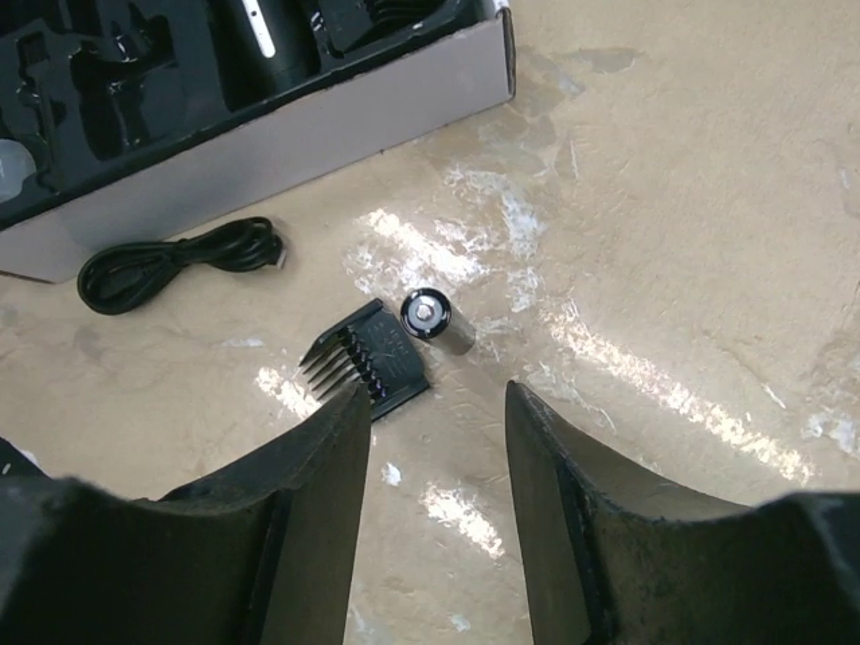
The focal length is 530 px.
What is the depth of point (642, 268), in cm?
23.6
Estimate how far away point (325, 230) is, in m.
0.267
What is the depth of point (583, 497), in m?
0.071
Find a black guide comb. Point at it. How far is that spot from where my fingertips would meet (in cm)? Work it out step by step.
Where the fingertips would meet: at (435, 394), depth ~ 14.9 cm
Black guide comb: at (366, 348), depth ~ 24.4 cm
Ahead = object depth - fingertip depth = 24.4 - 14.9 = 9.5 cm
Right of the fingertips ~ -3.3 cm
Down from the fingertips ~ -1.0 cm
Total distance = sqrt(ahead**2 + right**2 + down**2) = sqrt(9.5**2 + (-3.3)**2 + (-1.0)**2) = 10.1 cm
